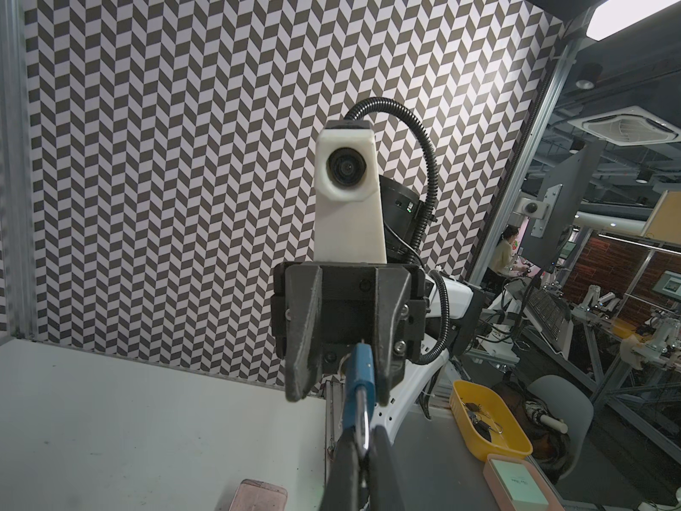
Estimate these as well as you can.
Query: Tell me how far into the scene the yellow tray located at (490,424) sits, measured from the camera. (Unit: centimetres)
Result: 76.7 centimetres
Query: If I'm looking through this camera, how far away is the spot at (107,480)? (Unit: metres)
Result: 0.432 metres
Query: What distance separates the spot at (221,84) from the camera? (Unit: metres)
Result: 0.608 metres
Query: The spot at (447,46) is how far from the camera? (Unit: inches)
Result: 24.3 inches
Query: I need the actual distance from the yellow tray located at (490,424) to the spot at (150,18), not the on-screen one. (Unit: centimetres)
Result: 116.6 centimetres
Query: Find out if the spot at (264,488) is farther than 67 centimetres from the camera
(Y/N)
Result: N
